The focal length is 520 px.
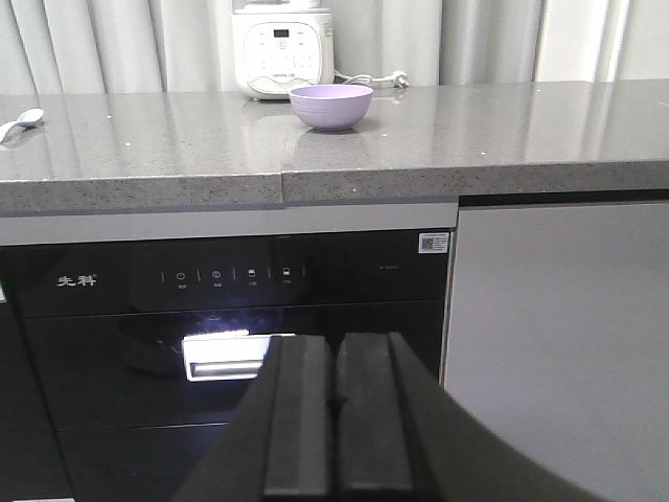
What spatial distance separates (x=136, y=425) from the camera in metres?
0.798

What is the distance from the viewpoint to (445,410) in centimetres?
8.4

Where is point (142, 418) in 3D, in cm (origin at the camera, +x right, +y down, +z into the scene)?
(-29.1, 28.1, 79.4)

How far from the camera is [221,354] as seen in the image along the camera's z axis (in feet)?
2.458

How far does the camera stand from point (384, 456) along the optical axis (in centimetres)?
7.6

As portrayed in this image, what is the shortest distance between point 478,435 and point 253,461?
0.033 metres

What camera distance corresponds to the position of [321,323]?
0.732 meters

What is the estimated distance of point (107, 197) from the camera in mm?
633

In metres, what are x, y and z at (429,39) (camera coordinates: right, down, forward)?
(0.215, -0.441, 1.168)

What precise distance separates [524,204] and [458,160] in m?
0.105

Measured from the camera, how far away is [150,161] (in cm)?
68.0

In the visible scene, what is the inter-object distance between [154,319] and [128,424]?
198 millimetres

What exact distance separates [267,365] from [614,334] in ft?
2.559

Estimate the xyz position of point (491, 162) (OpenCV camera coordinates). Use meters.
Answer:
(0.197, -0.090, 0.644)

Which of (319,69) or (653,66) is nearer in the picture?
(319,69)

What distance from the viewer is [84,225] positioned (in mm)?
656

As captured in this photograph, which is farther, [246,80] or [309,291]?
[246,80]

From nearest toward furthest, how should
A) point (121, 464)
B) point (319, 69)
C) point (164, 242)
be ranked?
point (164, 242)
point (121, 464)
point (319, 69)

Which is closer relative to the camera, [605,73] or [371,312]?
[371,312]

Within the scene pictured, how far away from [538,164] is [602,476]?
572mm

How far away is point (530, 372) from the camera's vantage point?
0.771 metres

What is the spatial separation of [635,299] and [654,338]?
0.080m

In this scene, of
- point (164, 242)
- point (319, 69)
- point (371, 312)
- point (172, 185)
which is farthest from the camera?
point (319, 69)
